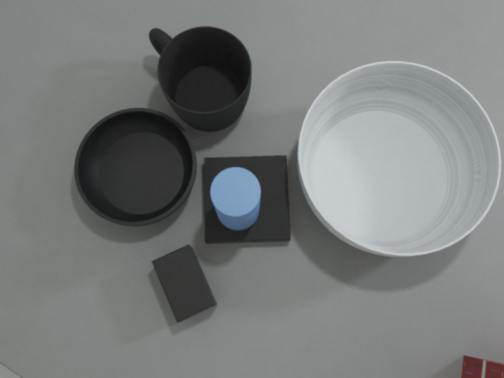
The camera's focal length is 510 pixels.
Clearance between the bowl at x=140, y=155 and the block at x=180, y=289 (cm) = 2.6
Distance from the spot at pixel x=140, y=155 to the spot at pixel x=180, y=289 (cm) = 12.1
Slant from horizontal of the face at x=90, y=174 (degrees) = 57
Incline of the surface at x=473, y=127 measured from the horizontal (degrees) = 82
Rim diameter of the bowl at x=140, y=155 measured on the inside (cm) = 9.2
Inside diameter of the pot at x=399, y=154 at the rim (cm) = 14.7
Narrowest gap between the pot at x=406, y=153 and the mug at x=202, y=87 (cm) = 5.0
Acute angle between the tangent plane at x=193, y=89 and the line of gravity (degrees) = 90
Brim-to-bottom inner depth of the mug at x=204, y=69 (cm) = 5.5
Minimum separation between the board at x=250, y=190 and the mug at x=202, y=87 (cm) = 2.4
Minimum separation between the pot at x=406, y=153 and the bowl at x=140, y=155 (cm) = 8.1
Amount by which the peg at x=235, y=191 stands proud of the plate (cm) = 6.7
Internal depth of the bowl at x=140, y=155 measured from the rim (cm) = 2.3
